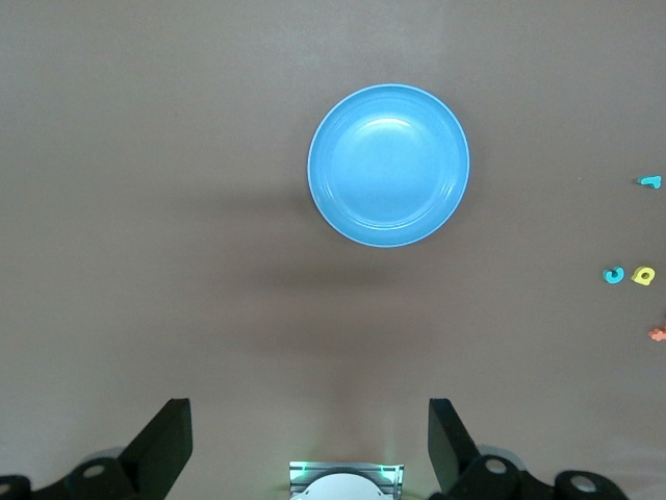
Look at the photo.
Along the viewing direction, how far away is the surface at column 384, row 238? about 52.7 centimeters
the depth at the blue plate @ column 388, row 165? about 50.8 centimeters
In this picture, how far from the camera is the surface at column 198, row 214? about 53.2 centimeters
